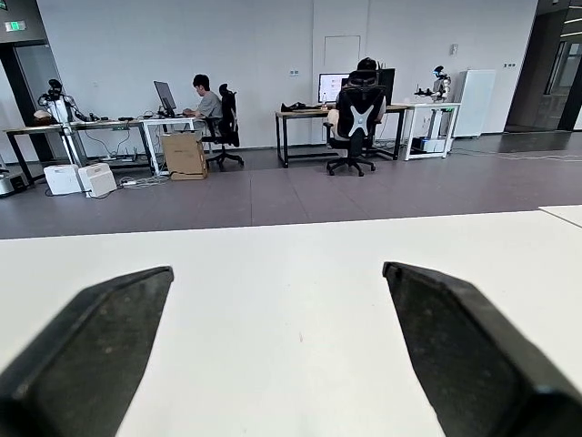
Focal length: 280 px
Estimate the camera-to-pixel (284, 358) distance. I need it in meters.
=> 0.206 m.
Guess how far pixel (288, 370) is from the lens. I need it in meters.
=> About 0.197 m.
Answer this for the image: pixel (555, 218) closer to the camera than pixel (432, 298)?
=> No.
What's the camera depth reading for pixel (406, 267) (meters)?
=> Approximately 0.088 m.
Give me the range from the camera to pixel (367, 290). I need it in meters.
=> Estimated at 0.272 m.
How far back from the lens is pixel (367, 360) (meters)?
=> The depth is 0.202 m.
